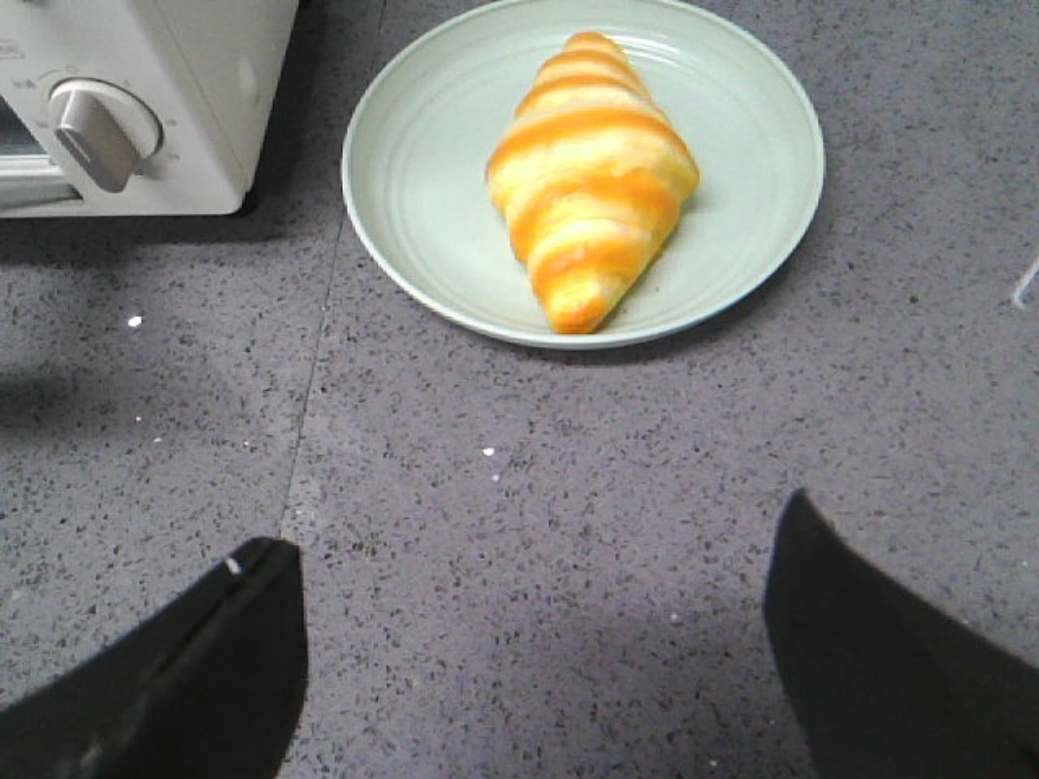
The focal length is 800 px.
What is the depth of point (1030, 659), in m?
0.247
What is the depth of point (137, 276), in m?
0.347
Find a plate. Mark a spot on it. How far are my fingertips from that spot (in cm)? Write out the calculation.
Where the fingertips would meet: pixel (534, 590), depth ≈ 11.7 cm
Plate: pixel (431, 117), depth ≈ 37.2 cm
Forward = object depth − fingertip depth = 37.2 − 11.7 = 25.5 cm
Right of the fingertips ≈ -4.2 cm
Down from the fingertips ≈ -14.9 cm
Straight-line distance = √(forward² + right² + down²) = √(25.5² + (-4.2)² + (-14.9)²) = 29.8 cm
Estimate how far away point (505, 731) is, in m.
0.247
